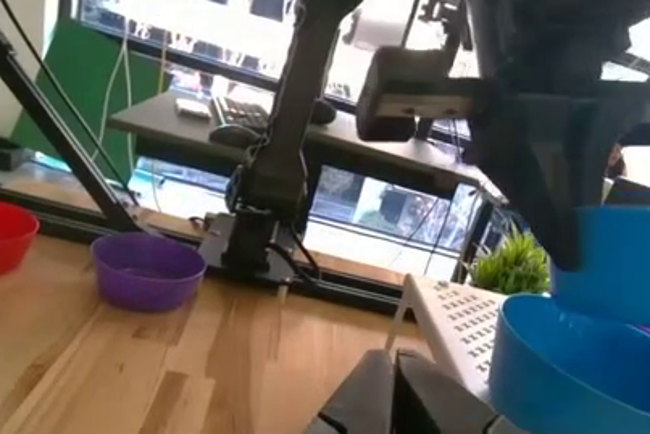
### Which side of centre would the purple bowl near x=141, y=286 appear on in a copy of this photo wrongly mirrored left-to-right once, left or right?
right

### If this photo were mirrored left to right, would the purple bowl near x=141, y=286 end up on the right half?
yes

